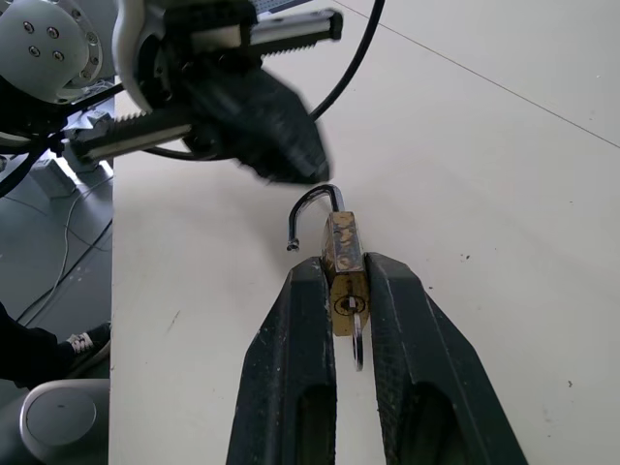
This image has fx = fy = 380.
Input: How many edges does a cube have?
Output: A cube has twelve edges.
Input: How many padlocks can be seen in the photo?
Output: There is one padlock.
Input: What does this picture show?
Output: A dark two-fingered gripper holds a brass padlock with an open shackle and a key in it above a white tabletop, while another robotic gripper hovers nearby.
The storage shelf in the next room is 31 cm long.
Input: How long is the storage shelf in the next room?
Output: The storage shelf is 31 cm long.
Input: Between pixel column 289, row 97 and the small brass padlock at column 344, row 259, which is further from where the shot was taken?
Output: It would be pixel column 289, row 97.
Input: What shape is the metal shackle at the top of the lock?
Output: It is curved like a hook or an upside-down letter U.
